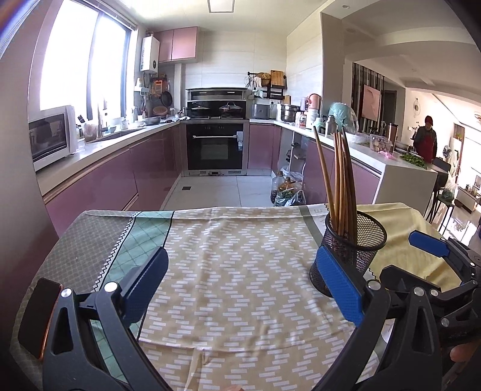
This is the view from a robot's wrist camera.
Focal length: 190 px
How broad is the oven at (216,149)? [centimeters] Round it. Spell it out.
Eighty-two centimetres
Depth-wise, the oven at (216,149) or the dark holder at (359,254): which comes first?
The dark holder
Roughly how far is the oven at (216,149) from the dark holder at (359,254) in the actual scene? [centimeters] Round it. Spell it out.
Two hundred forty-two centimetres
